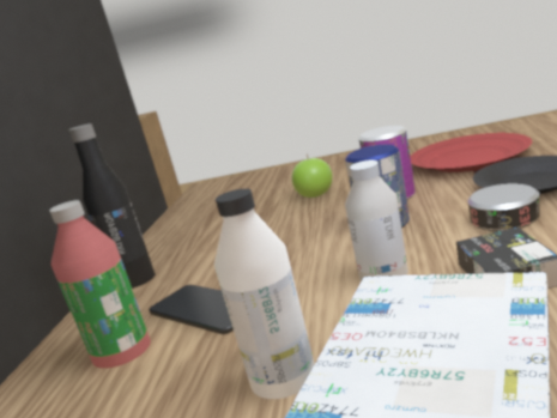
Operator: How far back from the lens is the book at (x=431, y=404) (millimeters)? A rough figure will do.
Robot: 361 mm.
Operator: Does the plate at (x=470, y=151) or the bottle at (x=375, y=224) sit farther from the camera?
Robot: The plate.
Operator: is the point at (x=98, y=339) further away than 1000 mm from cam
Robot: No.
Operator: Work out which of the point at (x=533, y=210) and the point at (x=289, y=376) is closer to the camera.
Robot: The point at (x=289, y=376).
